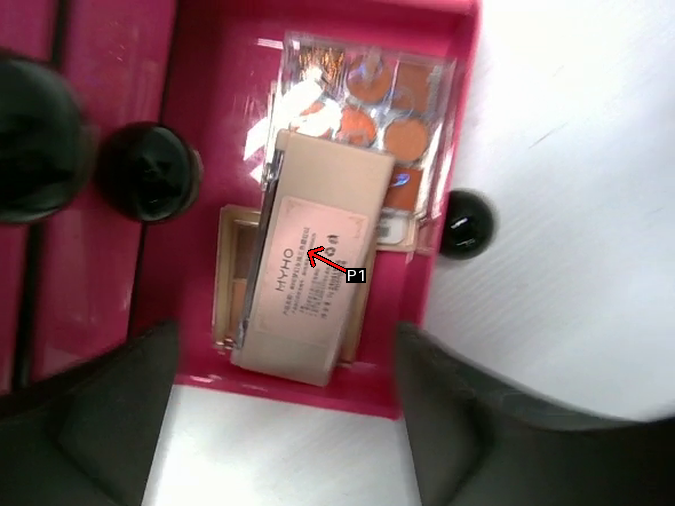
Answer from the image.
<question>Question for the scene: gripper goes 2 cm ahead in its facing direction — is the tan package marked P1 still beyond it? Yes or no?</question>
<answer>yes</answer>
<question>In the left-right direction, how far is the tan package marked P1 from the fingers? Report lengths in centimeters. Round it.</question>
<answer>1 cm right</answer>
